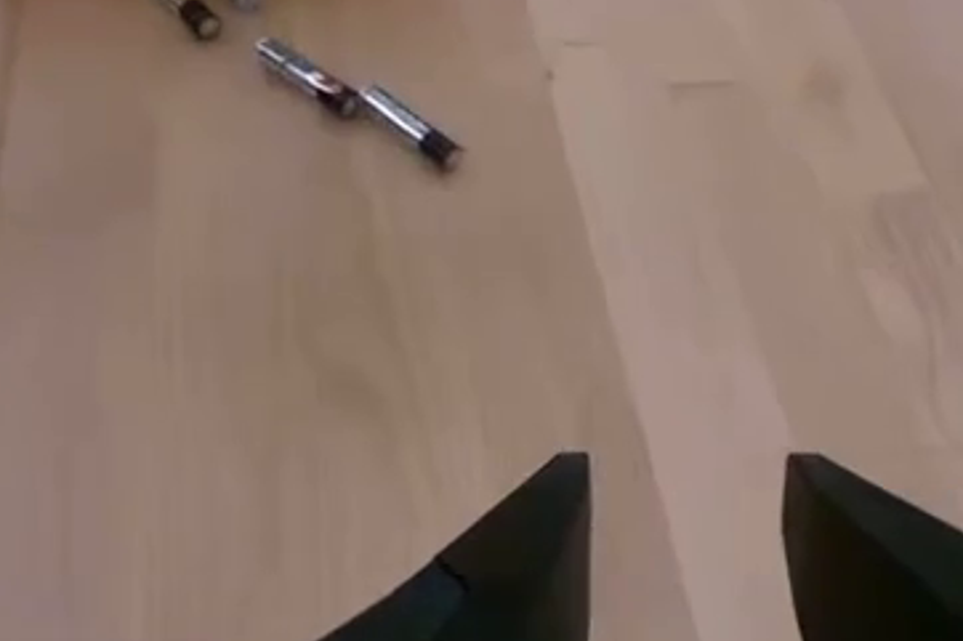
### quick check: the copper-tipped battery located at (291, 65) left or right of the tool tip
left

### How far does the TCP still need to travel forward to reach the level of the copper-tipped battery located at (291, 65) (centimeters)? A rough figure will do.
24

